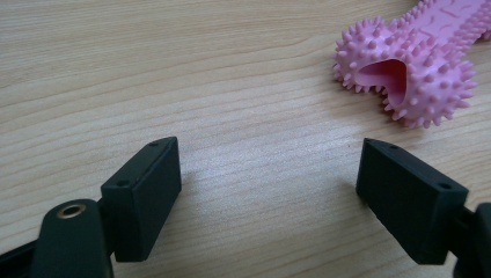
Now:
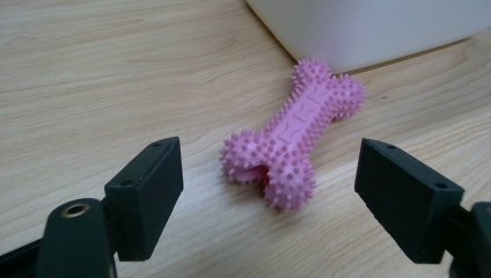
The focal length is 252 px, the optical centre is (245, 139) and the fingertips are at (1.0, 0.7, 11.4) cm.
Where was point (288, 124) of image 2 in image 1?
[434, 18]
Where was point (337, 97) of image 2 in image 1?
out of view
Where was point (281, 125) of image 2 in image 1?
[424, 18]
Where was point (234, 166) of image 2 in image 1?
[358, 57]
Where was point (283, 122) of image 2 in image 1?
[425, 15]
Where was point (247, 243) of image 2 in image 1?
[350, 160]
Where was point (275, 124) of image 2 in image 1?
[414, 16]
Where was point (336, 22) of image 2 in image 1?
out of view
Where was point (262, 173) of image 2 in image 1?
[386, 78]
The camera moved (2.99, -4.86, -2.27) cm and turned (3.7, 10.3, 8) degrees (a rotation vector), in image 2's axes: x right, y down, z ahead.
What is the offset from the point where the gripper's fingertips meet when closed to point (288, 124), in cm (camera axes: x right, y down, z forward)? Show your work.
Match in image 1: (434, 18)
Lens distortion: small
Without the rotation = (434, 18) rotated by (-3.7, -10.3, -8) degrees = (353, 29)
Disparity in y = 29 − 124 = -95 px
Pixels from centre = 29 − 139 = -110 px
Depth = (focal length × move down − pixels from centre × move ahead) / disparity = (252 × (-4.86) − (-110) × (-2.27)) / (-95) = (-1224.72 − 249.7) / (-95) = -1474.42 / (-95) = 15.5 cm
Right of the camera = (x − centre x) × depth / focal length = (288 − 245) × 15.5 / 252 = 2.6 cm
Down from the camera = (y − centre y) × depth / focal length = (124 − 139) × 15.5 / 252 = -0.9 cm
Offset = (right, down, depth) − fingertips = (2.6, -0.9, 15.5) − (1.0, 0.7, 11.4) = (1.6, -1.6, 4.1) cm
Is that point where the fingertips would close? no
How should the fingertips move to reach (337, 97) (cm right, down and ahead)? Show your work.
Match in image 1: out of view, so can't triangulate
Depth ≈ 17.2 cm
Right of the camera = (x − centre x) × depth / focal length = (337 − 245) × 17.2 / 252 = 6.3 cm
Down from the camera = (y − centre y) × depth / focal length = (97 − 139) × 17.2 / 252 = -2.9 cm
Offset = (right, down, depth) − fingertips = (6.3, -2.9, 17.2) − (1.0, 0.7, 11.4) = (5.3, -3.6, 5.8) cm
Is that point where the fingertips would close? no
